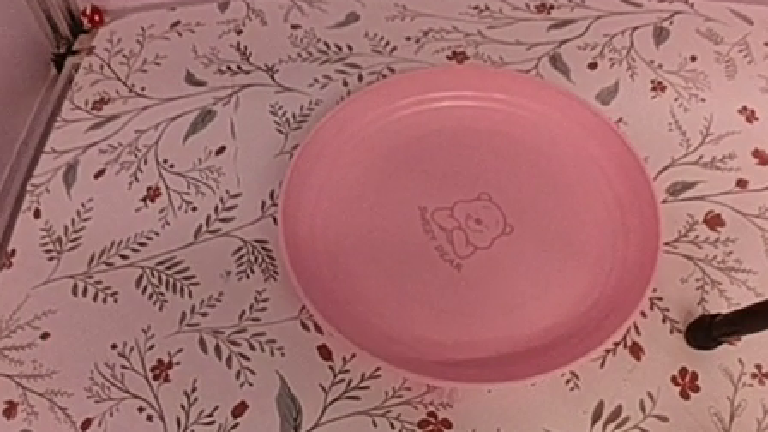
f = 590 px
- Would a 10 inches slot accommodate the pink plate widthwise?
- yes
